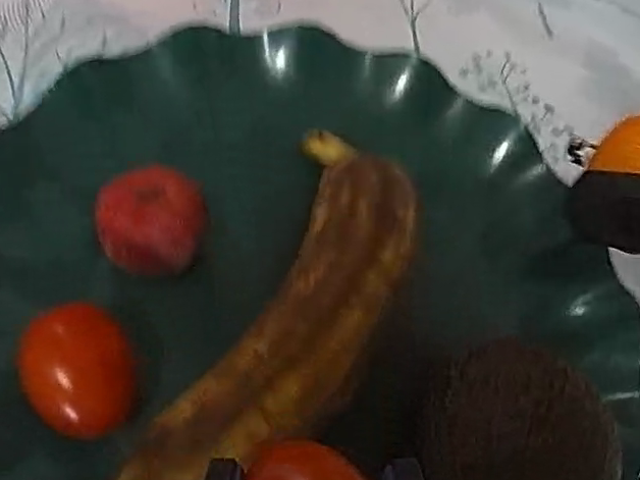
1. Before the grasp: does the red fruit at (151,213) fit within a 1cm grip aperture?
no
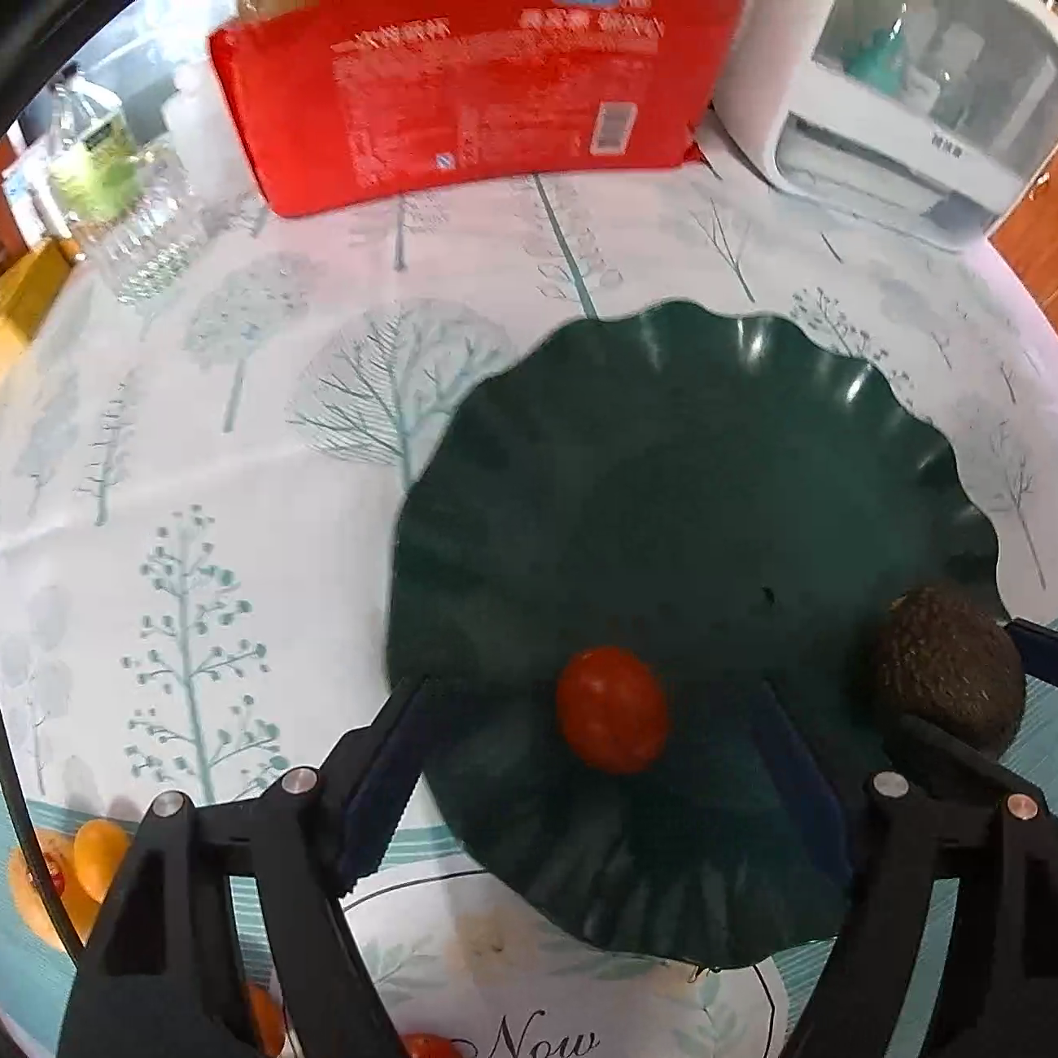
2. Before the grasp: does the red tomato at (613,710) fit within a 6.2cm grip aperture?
yes
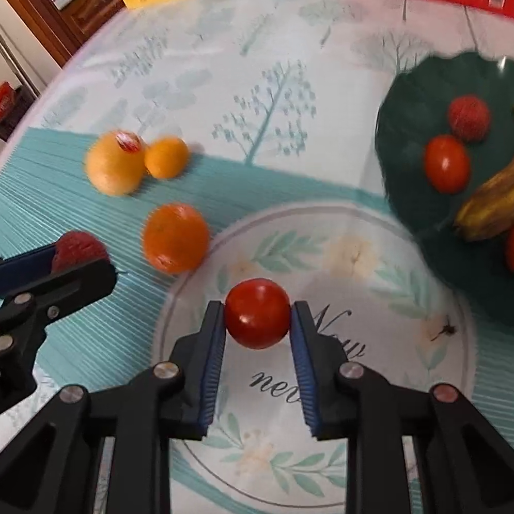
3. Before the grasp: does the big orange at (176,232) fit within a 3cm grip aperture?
no
